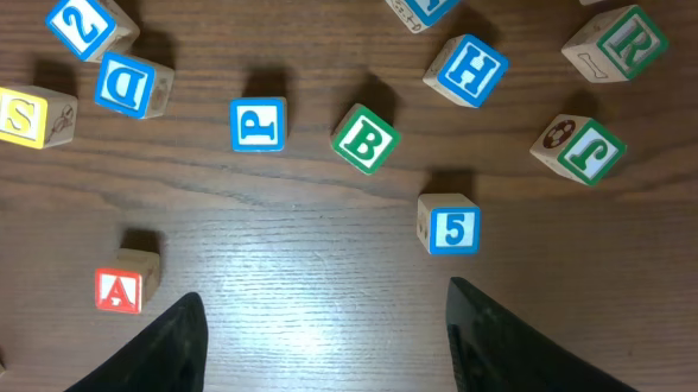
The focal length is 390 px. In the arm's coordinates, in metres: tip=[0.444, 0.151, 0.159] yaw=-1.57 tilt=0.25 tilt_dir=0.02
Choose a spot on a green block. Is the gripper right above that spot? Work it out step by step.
Green block: pixel (367, 138)
Where the gripper would land: (316, 183)
Error right in the image ≈ 0.029 m
Error up in the image ≈ 0.033 m
Image right, in the arm's axes = (cos(yaw), sin(yaw)) = (cos(-1.57), sin(-1.57)) = (0.001, -1.000)
Image up, in the arm's axes = (-sin(yaw), cos(yaw)) = (1.000, 0.001)
Move = error right × image right + error up × image up = 0.029 × (0.001, -1.000) + 0.033 × (1.000, 0.001) = (0.033, -0.029) m
Target = tip + move = (0.444, 0.151) + (0.033, -0.029) = (0.477, 0.122) m
Distance to move = √(0.033² + (-0.029)²) = 0.044 m
Lined up (within 0.02 m)? 0.044 ≥ 0.02, so no
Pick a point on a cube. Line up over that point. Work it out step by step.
Cube: pixel (35, 111)
Where the gripper would land: (316, 183)
Error right in the image ≈ -0.161 m
Error up in the image ≈ 0.048 m
Image right, in the arm's axes = (cos(yaw), sin(yaw)) = (cos(-1.57), sin(-1.57)) = (0.001, -1.000)
Image up, in the arm's axes = (-sin(yaw), cos(yaw)) = (1.000, 0.001)
Move = error right × image right + error up × image up = -0.161 × (0.001, -1.000) + 0.048 × (1.000, 0.001) = (0.048, 0.161) m
Target = tip + move = (0.444, 0.151) + (0.048, 0.161) = (0.492, 0.312) m
Distance to move = √(0.048² + 0.161²) = 0.168 m
Lined up already (within 0.02 m)? 0.168 ≥ 0.02, so no
